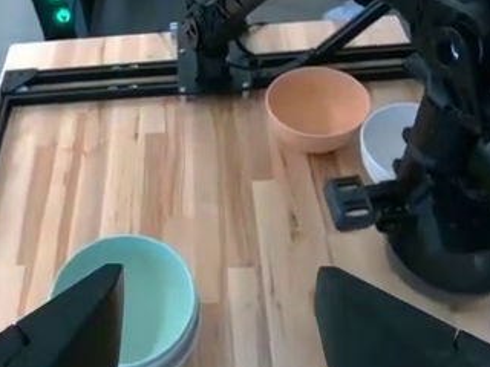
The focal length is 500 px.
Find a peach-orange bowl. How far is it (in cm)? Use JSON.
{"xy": [319, 100], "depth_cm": 78.1}
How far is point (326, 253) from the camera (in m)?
0.654
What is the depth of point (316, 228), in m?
0.679
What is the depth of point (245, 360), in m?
0.580
